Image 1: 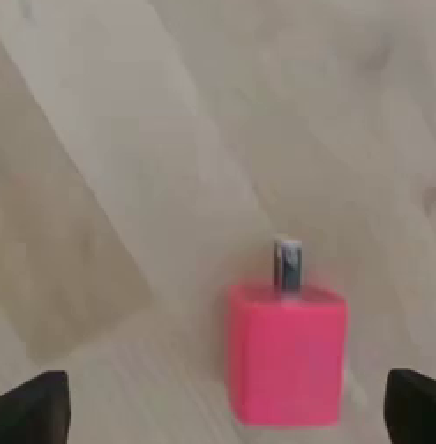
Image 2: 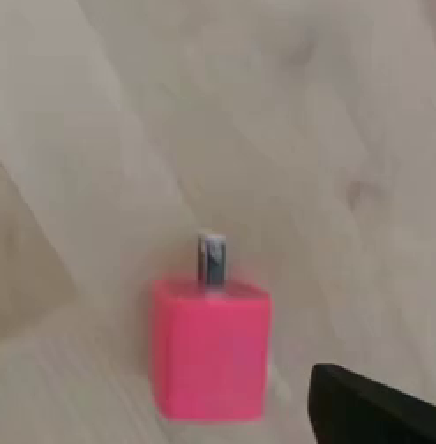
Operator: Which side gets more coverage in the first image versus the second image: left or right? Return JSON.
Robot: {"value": "left"}
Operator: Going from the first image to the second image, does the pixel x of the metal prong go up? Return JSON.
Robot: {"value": "no"}
